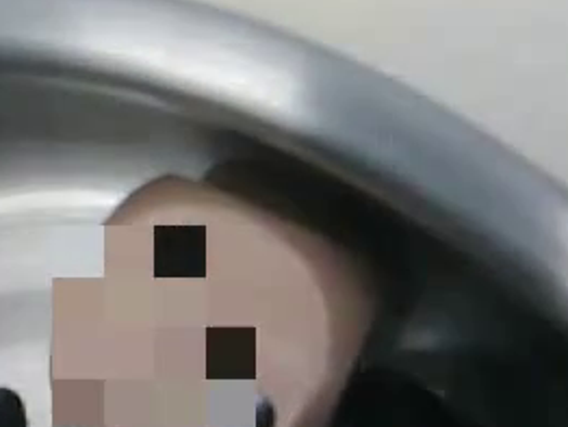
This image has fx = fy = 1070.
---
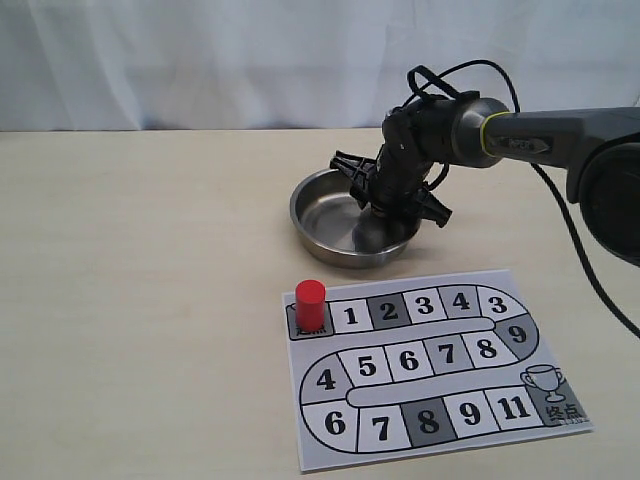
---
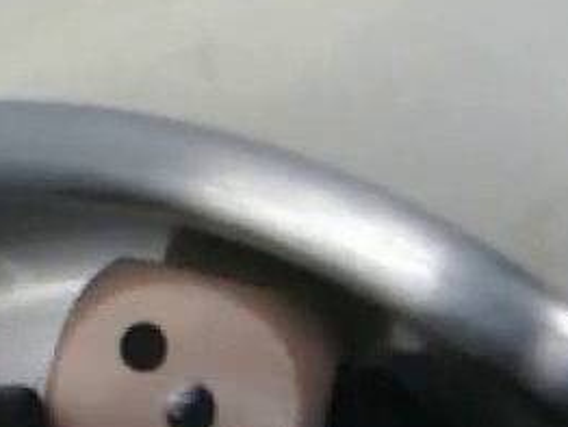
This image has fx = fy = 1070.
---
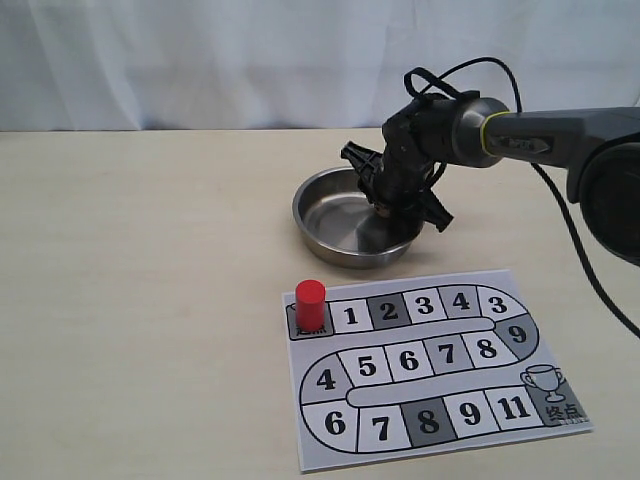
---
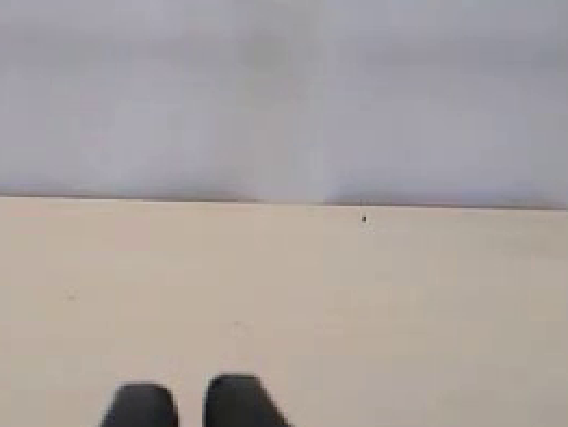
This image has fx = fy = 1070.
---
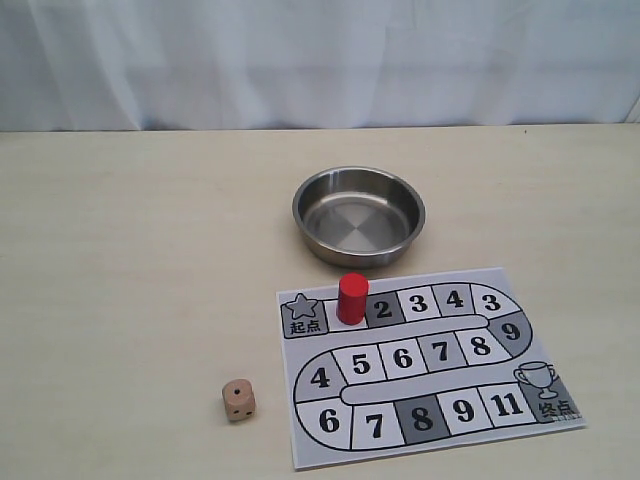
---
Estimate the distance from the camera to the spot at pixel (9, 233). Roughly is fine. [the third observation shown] Approx. 13 cm
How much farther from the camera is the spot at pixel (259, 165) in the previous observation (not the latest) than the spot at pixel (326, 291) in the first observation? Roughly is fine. 62 cm
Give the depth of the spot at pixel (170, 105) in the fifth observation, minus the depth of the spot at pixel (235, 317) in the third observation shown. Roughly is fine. 60 cm
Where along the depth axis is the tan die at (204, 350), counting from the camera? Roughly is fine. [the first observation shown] Approx. 11 cm
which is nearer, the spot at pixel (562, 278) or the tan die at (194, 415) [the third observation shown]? The tan die at (194, 415)
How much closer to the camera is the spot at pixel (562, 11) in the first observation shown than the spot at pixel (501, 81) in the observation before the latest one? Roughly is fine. 59 cm
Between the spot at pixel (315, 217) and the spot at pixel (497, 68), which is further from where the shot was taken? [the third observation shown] The spot at pixel (497, 68)
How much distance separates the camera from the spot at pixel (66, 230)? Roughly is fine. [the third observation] Approx. 13 cm
